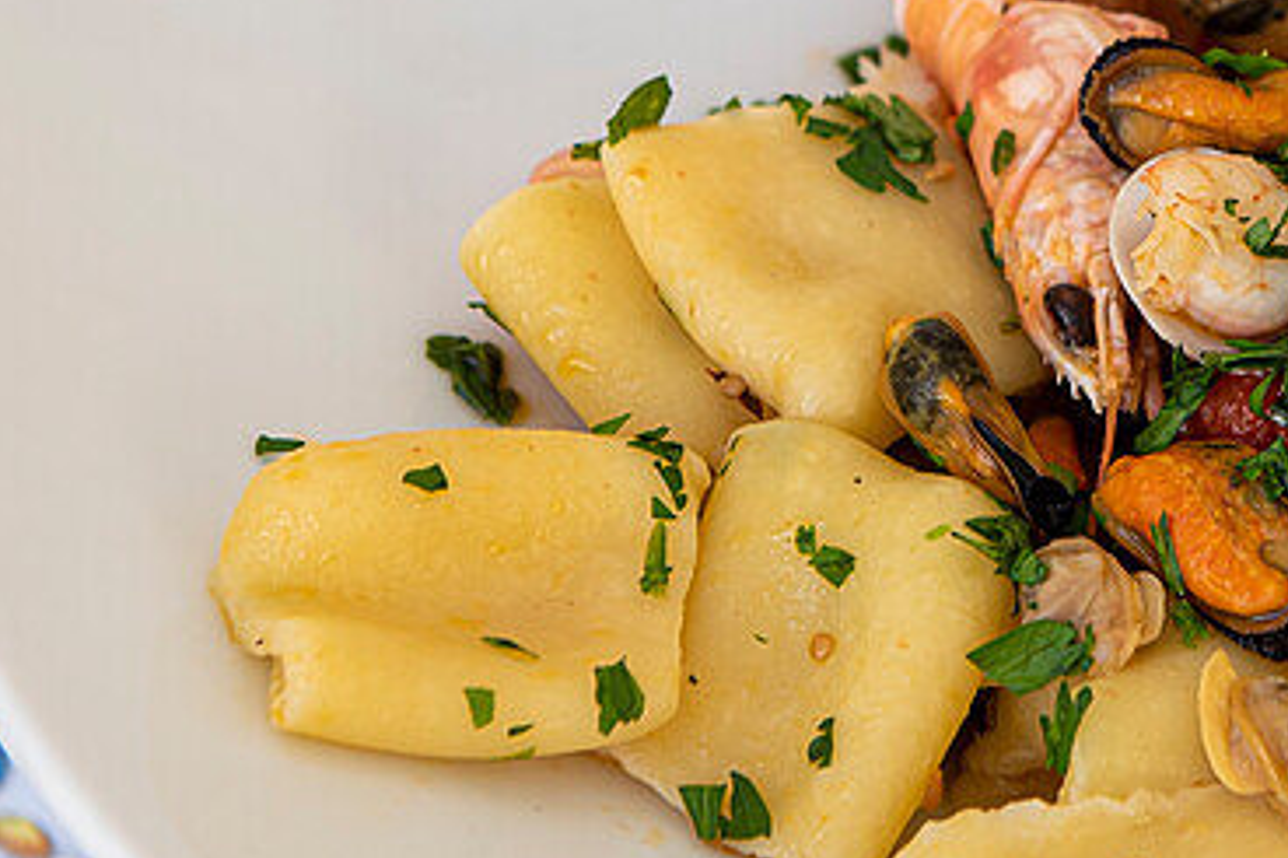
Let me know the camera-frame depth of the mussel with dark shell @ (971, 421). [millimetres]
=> 430 millimetres
